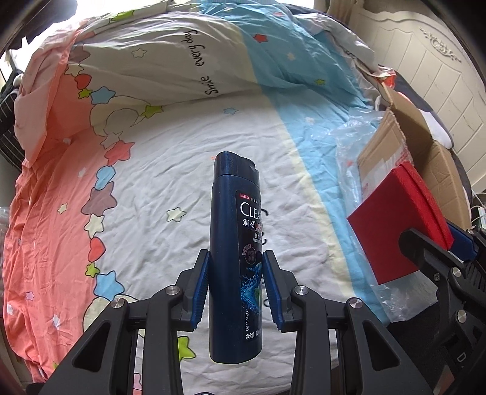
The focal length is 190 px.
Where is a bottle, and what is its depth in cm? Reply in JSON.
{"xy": [235, 239], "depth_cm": 10.4}
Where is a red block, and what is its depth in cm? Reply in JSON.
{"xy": [390, 203], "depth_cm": 9.2}
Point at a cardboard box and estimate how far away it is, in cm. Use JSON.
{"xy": [390, 140], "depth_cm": 22.1}
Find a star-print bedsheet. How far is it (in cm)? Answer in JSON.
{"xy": [129, 103], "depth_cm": 37.1}
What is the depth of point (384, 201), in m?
0.10
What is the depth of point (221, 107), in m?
0.42
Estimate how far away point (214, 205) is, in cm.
11.5
